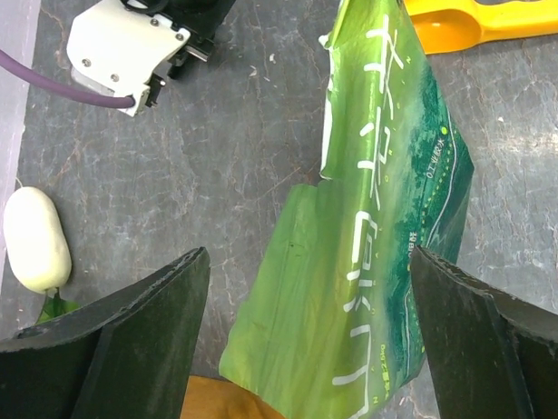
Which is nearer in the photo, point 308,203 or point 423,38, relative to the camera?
point 308,203

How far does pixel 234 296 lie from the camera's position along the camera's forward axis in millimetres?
415

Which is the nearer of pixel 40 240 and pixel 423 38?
pixel 423 38

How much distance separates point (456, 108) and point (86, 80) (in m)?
0.30

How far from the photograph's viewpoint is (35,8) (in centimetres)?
55.4

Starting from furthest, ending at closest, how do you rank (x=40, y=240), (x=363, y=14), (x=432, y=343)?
1. (x=40, y=240)
2. (x=363, y=14)
3. (x=432, y=343)

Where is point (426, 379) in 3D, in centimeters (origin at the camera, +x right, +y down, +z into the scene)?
(13.2, 15.2, 33.8)

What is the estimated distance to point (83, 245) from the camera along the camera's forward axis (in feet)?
1.63

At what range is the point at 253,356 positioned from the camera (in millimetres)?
227

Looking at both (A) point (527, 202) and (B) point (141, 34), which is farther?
(A) point (527, 202)

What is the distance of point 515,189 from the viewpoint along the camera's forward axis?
319mm

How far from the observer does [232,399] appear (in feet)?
1.21

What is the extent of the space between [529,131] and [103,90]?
1.117ft

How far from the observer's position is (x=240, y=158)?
0.42 meters

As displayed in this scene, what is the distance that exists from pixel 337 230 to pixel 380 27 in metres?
0.10

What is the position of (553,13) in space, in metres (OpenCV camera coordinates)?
(0.218, -0.156, 0.290)

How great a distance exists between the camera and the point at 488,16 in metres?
0.30

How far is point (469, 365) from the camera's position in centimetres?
9.2

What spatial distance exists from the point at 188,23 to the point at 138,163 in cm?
20.8

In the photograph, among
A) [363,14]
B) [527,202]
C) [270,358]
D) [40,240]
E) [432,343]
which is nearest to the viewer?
[432,343]

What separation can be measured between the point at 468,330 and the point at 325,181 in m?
0.12

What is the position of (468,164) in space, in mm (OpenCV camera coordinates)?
(125, -29, 247)

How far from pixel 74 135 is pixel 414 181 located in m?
0.45
